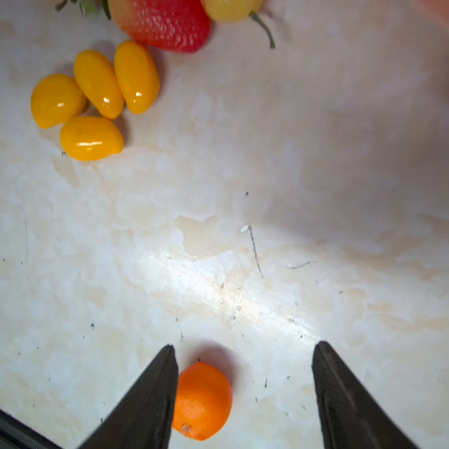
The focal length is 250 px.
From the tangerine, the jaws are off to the right as seen in the photo.
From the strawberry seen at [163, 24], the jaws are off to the right as seen in the photo.
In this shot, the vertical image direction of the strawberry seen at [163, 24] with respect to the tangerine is up.
